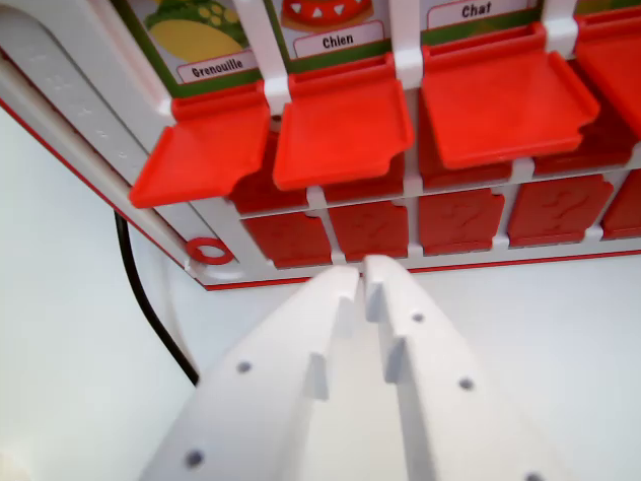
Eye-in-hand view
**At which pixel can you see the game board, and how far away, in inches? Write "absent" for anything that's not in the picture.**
[98, 129], 3.8 inches

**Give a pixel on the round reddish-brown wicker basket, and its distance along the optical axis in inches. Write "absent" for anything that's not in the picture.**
absent

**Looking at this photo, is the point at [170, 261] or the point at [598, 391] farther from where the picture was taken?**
The point at [170, 261].

